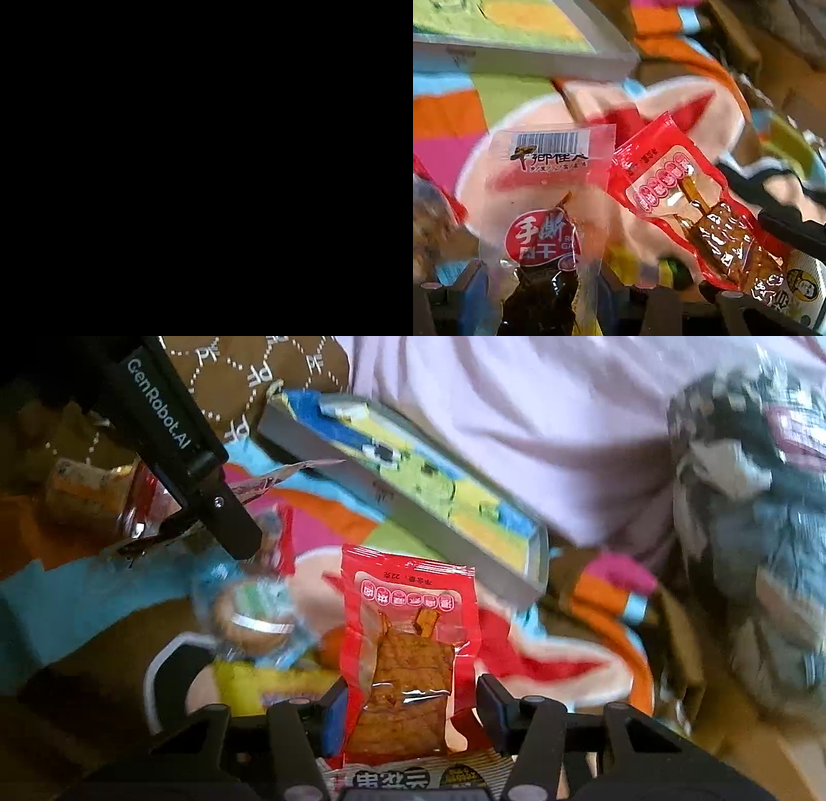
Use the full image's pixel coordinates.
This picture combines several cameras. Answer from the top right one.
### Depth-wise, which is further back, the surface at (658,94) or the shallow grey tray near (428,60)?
surface at (658,94)

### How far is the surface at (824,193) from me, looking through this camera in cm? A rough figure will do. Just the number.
36

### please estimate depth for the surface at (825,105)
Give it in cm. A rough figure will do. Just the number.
55

